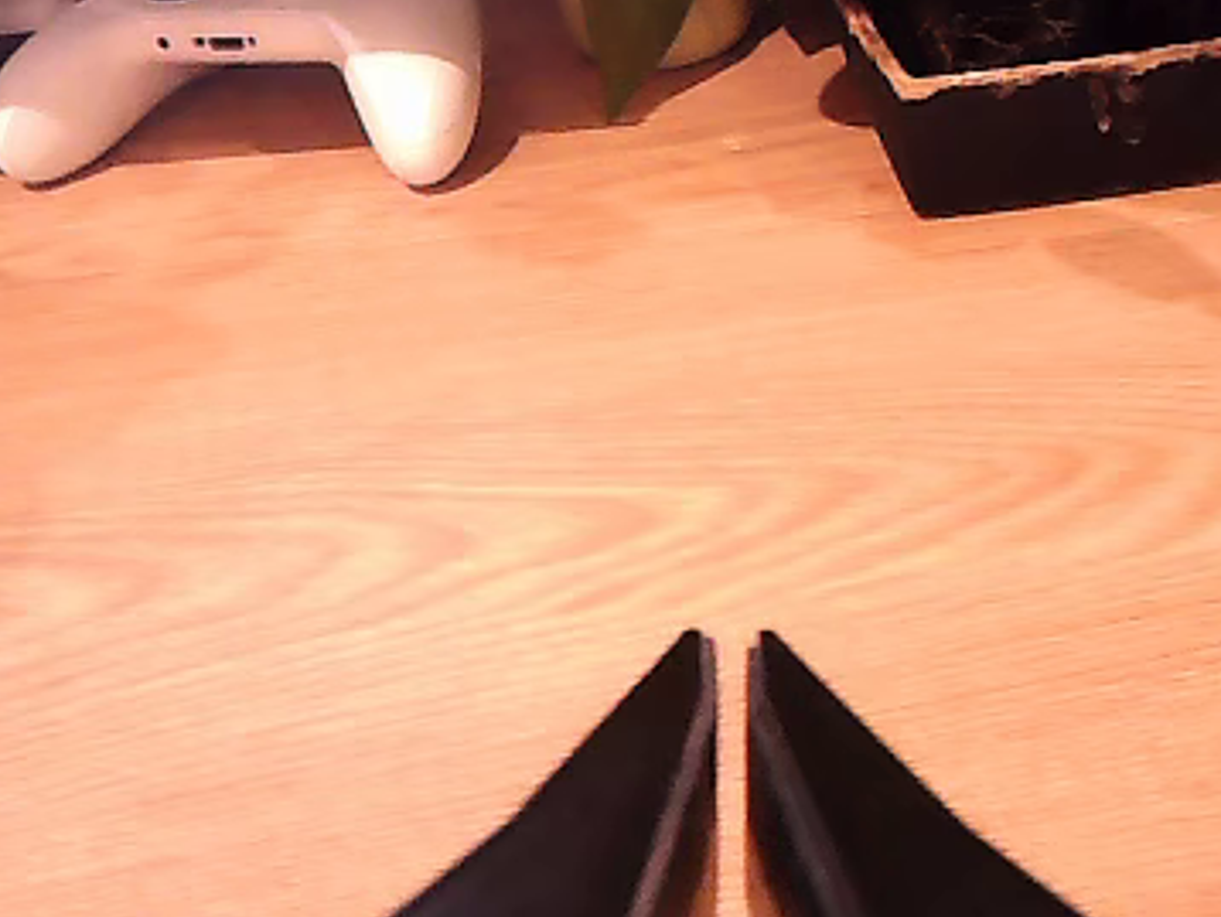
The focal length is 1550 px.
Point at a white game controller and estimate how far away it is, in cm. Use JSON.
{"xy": [383, 11], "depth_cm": 46.4}
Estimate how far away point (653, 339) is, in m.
0.387
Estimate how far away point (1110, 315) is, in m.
0.376
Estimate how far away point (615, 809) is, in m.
0.098
